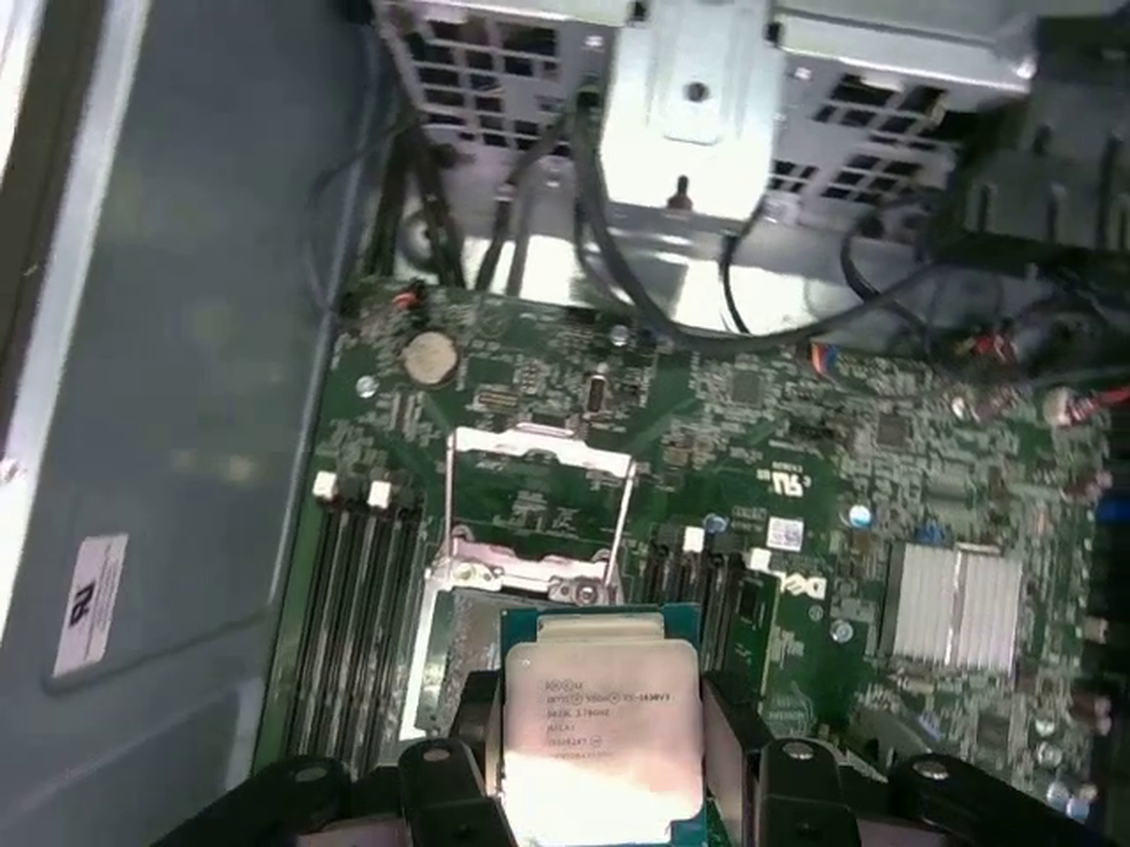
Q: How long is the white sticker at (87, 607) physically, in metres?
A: ~0.032 metres.
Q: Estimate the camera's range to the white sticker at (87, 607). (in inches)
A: ~6.3 inches.
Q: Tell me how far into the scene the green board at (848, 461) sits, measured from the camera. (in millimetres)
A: ~270 millimetres.
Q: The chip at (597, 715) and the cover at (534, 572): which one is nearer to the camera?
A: The chip.
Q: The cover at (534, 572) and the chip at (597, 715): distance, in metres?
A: ~0.112 metres.
